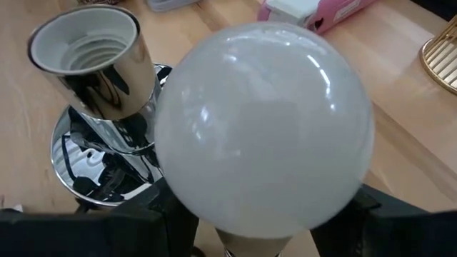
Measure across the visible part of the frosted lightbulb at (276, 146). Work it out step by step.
Physical span ≈ 5.8 cm
Opposite edges: (194, 47), (333, 215)
Apparent span = √((333 - 194)² + (215 - 47)²) = 218 px
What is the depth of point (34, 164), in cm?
13.9
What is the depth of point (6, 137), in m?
0.15
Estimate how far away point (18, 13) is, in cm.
21.9
